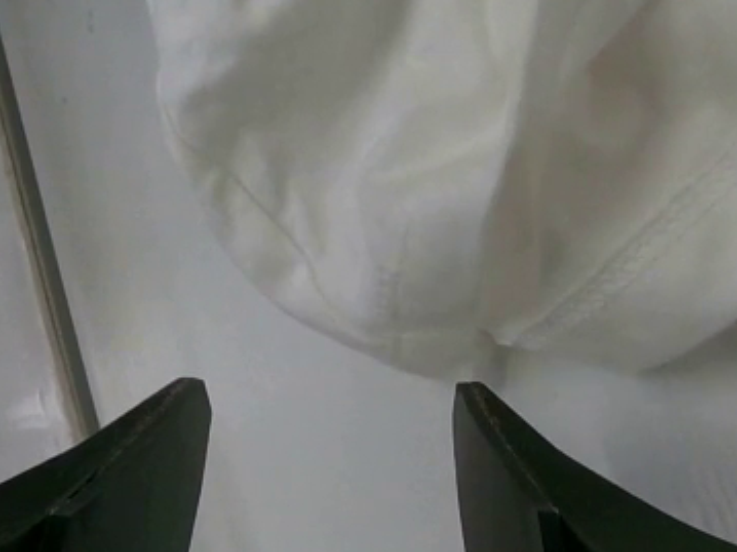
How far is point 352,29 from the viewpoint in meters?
0.161

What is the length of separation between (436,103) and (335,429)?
121 millimetres

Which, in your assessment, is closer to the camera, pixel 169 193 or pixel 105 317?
pixel 169 193

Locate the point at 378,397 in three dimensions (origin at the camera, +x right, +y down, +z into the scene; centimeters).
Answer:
(0.3, 3.5, 23.1)

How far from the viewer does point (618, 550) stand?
0.073 meters

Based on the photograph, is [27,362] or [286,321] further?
[27,362]

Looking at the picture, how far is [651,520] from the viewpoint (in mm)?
84

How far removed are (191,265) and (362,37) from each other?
154 mm

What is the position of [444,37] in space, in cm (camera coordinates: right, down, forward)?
(1.4, -4.5, 15.5)

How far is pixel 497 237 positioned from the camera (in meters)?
0.141

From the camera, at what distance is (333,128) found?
0.174 m

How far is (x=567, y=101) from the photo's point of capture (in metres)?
0.145

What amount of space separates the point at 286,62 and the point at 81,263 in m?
0.229

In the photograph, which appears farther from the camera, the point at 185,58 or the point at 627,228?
the point at 185,58

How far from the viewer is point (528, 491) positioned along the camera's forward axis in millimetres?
92

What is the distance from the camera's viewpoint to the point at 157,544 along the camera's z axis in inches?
4.48

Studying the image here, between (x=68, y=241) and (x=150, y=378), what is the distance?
0.088 metres
